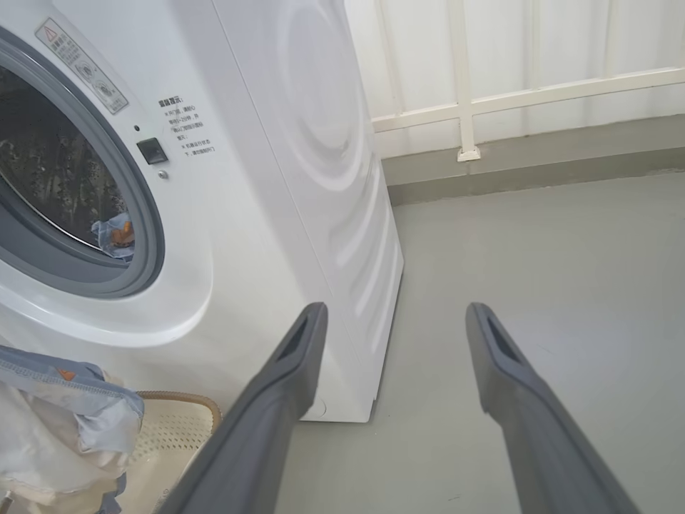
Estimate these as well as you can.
Input: Estimate how far from the lens point (653, 166) is. Report lengths in cm.
Output: 75.4 cm
Input: Give the depth of point (140, 265) relative to the camera. Report lengths in cm.
Output: 41.9 cm
Input: Find the distance between point (378, 22) and the camera. Report lengths in cm.
Output: 85.2 cm
Input: Need to know the nearer one: point (233, 327) or point (103, 56).
Output: point (103, 56)
Input: Point (653, 166) from point (140, 265), distance in cm?
Output: 107.1 cm
Input: What's the straight distance from point (378, 22) over to point (103, 56) in cm?
Output: 77.7 cm
Input: I want to know how far point (148, 251) is from the camera. Report lengths in cm.
Output: 40.3 cm
Input: Let me check the distance from point (330, 268) to point (233, 327). Report lengths in cm.
Output: 13.0 cm
